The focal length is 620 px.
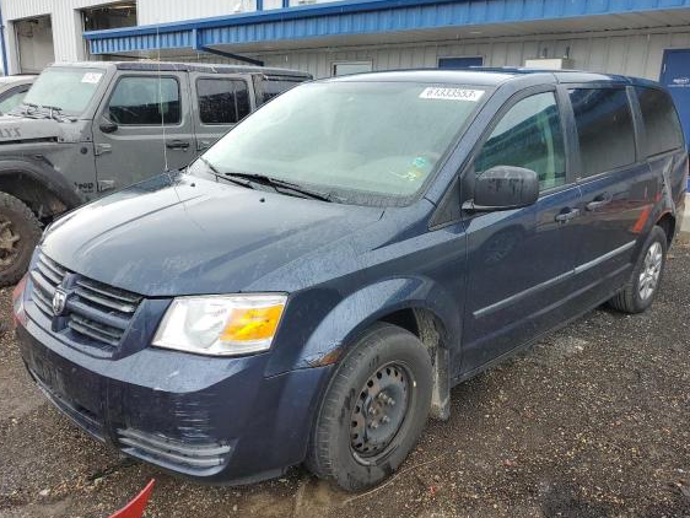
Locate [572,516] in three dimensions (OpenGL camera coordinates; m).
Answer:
(0.96, -1.09, -2.56)

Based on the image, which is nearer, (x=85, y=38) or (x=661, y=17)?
(x=661, y=17)

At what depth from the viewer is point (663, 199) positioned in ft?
15.6

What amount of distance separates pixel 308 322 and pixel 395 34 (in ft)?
34.2

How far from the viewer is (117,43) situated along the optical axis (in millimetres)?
16891

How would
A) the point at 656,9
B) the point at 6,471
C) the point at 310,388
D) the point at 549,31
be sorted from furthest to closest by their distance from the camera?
the point at 549,31 > the point at 656,9 > the point at 6,471 > the point at 310,388

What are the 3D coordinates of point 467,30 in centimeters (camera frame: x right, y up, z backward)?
(214, 400, -1079)

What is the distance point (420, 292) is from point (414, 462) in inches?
34.7

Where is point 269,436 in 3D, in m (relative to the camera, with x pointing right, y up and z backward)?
(-0.28, -0.65, -2.24)

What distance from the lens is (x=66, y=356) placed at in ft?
7.76

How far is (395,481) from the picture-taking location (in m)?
2.77

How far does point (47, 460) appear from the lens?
2.88m

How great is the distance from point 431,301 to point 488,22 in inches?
324

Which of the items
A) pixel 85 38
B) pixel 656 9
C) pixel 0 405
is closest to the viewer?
pixel 0 405

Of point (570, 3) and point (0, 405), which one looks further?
point (570, 3)

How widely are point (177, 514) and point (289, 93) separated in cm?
256

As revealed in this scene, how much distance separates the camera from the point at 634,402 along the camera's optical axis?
3.59 metres

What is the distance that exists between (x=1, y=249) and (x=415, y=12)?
7842 millimetres

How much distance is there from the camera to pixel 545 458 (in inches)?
118

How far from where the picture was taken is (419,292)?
2627 millimetres

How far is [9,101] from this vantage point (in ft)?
28.4

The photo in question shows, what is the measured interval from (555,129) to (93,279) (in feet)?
8.44

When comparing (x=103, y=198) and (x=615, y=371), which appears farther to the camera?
(x=615, y=371)
